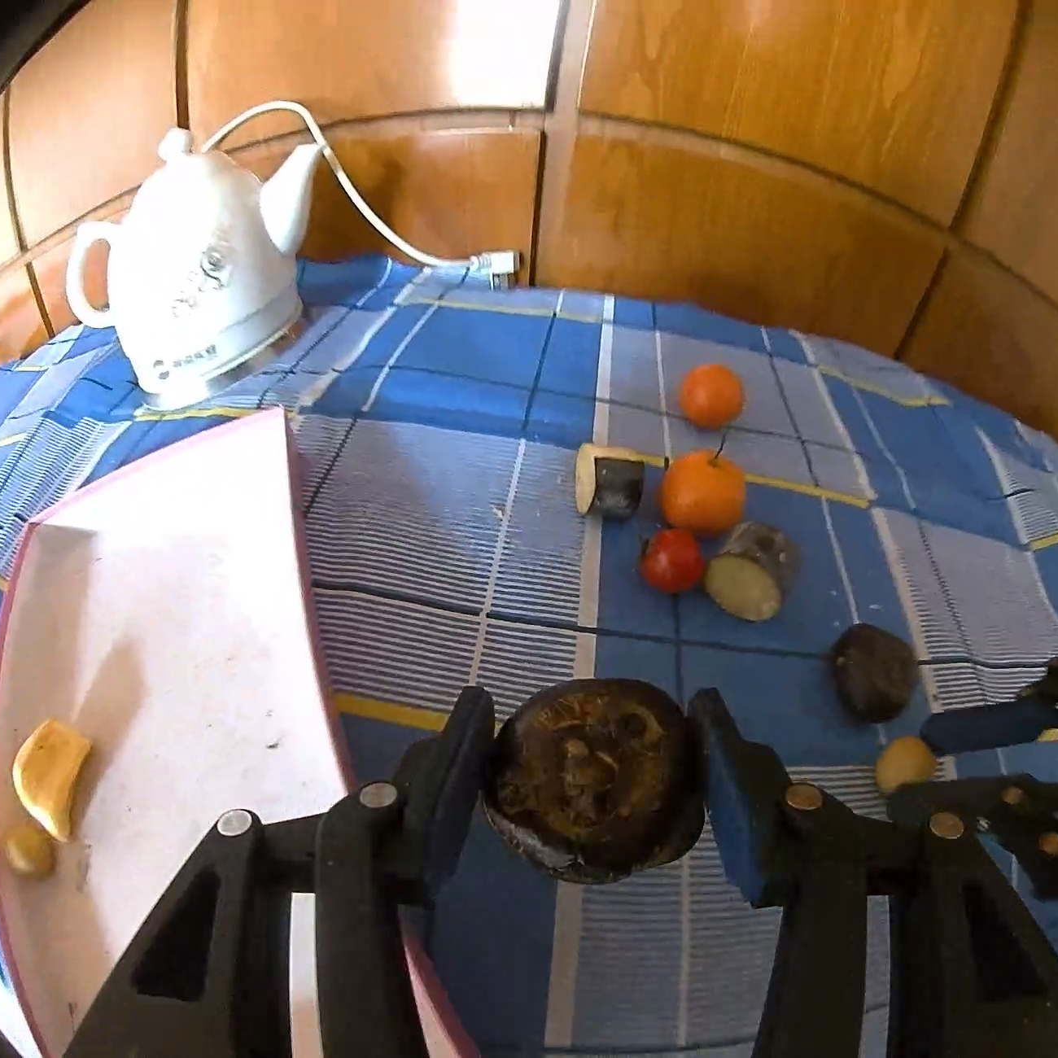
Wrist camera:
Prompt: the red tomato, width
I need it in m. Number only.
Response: 0.026

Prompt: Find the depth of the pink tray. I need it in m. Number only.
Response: 0.168

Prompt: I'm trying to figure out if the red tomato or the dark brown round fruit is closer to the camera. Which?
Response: dark brown round fruit

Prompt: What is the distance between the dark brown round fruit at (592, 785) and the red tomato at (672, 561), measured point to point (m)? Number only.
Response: 0.121

